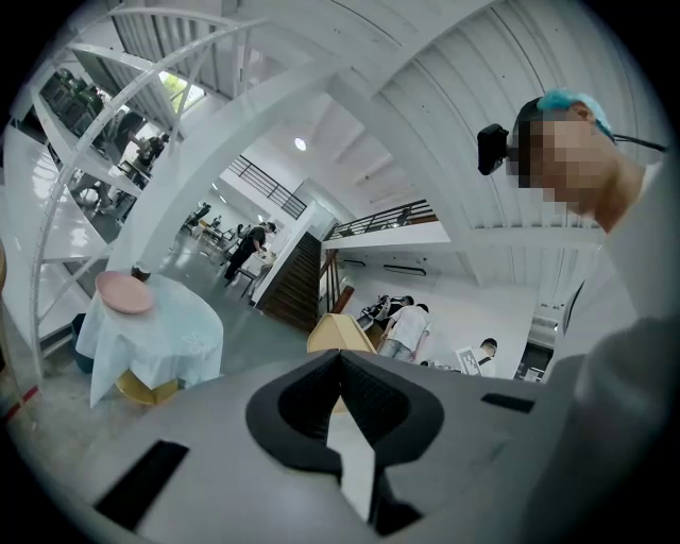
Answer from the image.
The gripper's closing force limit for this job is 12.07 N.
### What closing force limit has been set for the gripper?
12.07 N

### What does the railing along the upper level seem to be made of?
It seems to be made of dark metal.

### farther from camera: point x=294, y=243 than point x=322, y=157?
No

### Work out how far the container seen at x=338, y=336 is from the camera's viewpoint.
0.24 m

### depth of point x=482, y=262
1.99 m

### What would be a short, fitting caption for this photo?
Gripper's fisheye view of a busy white hall

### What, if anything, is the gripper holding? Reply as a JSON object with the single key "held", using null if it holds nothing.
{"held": null}

